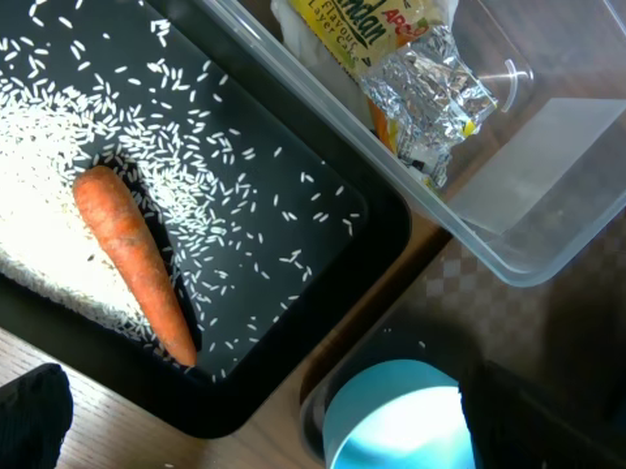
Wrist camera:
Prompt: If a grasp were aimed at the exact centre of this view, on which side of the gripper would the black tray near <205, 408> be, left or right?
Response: Left

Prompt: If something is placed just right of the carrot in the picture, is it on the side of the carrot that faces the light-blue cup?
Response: Yes

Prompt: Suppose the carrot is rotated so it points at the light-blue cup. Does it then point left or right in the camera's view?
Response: Right

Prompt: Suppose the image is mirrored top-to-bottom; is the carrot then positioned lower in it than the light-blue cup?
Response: Yes

